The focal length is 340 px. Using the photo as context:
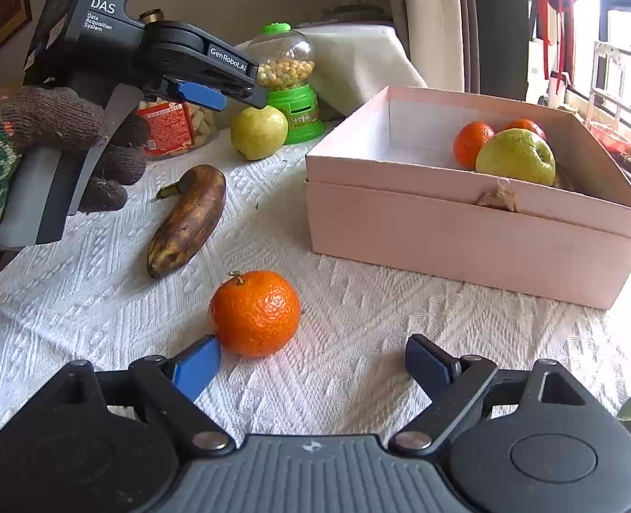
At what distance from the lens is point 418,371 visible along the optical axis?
4.75 inches

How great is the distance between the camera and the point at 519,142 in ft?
0.643

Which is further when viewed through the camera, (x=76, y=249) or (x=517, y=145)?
(x=76, y=249)

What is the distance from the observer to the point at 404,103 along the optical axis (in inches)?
12.51

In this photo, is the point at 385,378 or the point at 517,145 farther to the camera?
the point at 517,145

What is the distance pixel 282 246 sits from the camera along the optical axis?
0.778 feet

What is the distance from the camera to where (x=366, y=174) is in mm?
176

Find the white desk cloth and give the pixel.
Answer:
(77, 297)

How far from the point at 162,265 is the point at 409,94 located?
27.6 centimetres

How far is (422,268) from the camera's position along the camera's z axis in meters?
0.196

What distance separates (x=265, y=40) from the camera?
349 millimetres

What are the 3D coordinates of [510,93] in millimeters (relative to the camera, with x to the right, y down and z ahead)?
(570, -473, 805)

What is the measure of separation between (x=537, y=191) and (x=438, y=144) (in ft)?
0.672

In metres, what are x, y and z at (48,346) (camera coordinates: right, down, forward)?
(-0.182, 0.061, 0.177)

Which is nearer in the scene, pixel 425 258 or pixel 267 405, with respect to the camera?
pixel 267 405

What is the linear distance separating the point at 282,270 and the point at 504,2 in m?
0.959

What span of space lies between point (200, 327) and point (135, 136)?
0.135m

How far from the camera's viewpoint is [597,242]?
0.134 metres

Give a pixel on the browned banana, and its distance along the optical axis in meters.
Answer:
(187, 219), 0.228 meters

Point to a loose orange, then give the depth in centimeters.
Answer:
(254, 312), 15.1 centimeters
